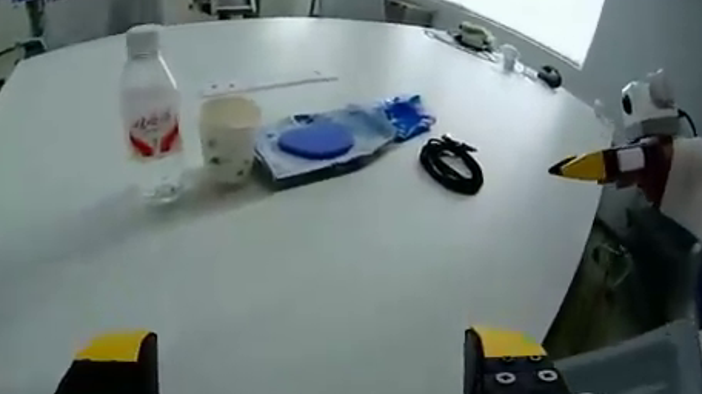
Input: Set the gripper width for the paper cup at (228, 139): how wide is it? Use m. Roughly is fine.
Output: about 0.06 m
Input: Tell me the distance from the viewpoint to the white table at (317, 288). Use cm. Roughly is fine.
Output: about 27 cm
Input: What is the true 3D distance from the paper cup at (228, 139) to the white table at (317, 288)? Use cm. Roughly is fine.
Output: about 17 cm
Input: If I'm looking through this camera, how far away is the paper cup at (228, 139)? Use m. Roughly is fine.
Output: about 0.31 m
